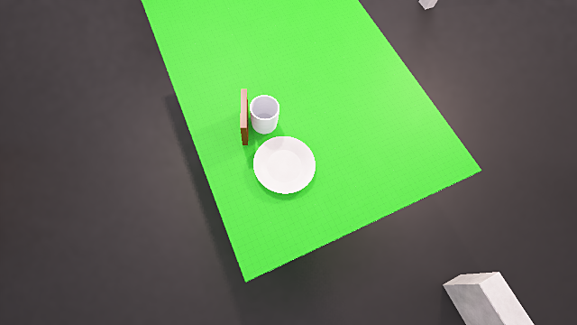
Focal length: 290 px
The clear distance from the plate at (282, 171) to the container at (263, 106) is 1.3 in.
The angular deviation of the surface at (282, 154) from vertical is 89°.
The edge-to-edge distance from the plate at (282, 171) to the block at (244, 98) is 1.8 in.
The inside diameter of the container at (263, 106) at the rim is 3.7 in.
